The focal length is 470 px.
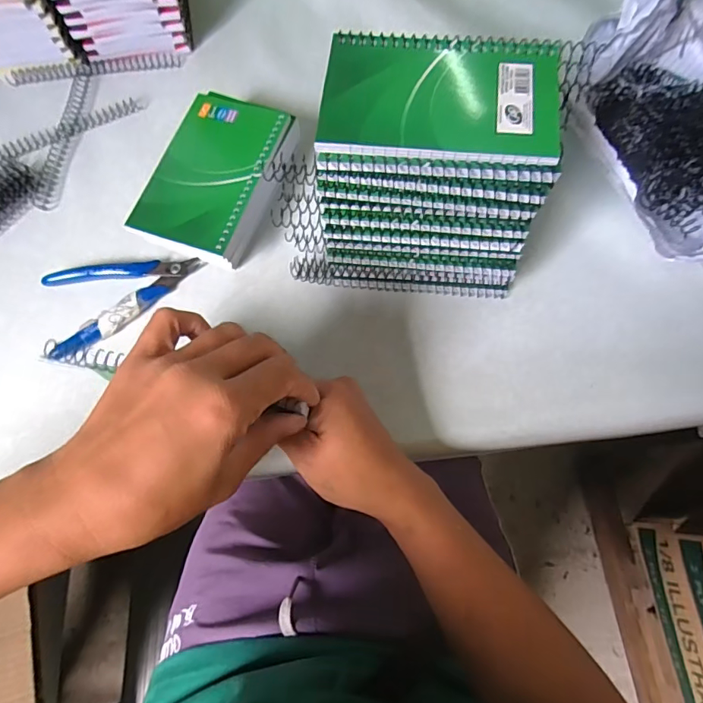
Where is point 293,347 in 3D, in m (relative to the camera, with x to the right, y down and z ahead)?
(-0.044, -0.003, 0.354)

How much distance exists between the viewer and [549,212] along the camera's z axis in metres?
0.37

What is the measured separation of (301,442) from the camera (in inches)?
11.07

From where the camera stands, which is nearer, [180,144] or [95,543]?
[95,543]

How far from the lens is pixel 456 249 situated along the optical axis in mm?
312

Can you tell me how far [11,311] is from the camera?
0.37m

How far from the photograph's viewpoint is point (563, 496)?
1.08 m

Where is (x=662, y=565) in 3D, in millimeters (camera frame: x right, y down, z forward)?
(527, 362, 801)

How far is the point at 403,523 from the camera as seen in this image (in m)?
0.28

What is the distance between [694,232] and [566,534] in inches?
35.21

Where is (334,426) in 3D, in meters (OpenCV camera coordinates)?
(-0.010, 0.043, 0.272)

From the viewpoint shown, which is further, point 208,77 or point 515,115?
point 208,77

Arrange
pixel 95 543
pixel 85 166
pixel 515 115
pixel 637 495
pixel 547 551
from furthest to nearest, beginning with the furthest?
pixel 547 551 → pixel 637 495 → pixel 85 166 → pixel 515 115 → pixel 95 543

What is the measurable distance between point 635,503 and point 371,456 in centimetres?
84.6

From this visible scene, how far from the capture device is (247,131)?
14.55 inches

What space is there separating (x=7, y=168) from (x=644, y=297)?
0.54 meters

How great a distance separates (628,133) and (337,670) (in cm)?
46.9

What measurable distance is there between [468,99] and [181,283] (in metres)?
0.24

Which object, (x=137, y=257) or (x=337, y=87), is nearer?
(x=337, y=87)

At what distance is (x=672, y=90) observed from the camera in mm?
385

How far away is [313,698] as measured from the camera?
30.3cm

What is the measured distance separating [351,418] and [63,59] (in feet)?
1.47

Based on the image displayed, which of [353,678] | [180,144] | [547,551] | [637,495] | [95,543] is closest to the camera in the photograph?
[95,543]
